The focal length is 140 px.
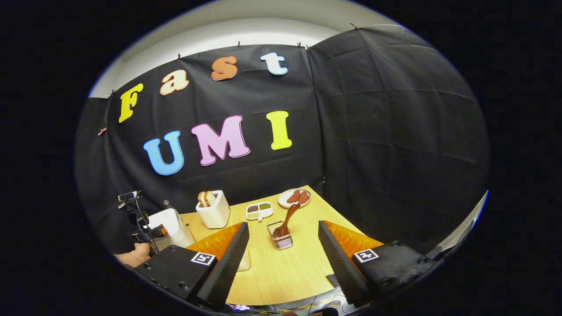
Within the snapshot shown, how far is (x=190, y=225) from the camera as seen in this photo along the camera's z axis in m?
0.65

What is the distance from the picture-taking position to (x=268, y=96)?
0.91 meters

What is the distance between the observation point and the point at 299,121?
101.4 centimetres

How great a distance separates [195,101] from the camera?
75.6 cm

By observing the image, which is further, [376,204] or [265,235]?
[376,204]

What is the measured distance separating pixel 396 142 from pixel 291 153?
726 millimetres

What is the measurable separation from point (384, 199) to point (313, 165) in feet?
2.08

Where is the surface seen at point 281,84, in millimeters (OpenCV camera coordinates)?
(-1, -654, 924)

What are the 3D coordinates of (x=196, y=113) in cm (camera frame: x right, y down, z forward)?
(-58.3, -36.7, 77.6)

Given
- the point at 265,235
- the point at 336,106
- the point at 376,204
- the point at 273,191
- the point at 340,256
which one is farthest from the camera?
the point at 273,191

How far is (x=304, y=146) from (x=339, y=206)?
0.64m

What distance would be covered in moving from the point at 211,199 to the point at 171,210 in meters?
0.27

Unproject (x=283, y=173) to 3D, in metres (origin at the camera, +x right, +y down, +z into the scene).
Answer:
(0.012, 0.102, 1.039)

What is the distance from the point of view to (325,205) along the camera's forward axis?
67.8cm

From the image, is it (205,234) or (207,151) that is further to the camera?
(207,151)

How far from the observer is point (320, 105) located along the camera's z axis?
1.02 metres

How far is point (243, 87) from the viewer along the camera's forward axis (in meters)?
0.84

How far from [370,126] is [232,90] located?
94.9cm

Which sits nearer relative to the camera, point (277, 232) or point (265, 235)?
point (277, 232)

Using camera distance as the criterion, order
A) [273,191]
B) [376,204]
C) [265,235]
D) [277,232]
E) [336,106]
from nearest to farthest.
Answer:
[277,232] → [265,235] → [376,204] → [336,106] → [273,191]

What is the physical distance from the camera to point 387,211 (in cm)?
66.3

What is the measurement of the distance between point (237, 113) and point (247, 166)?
0.42 m

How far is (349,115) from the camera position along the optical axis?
825mm
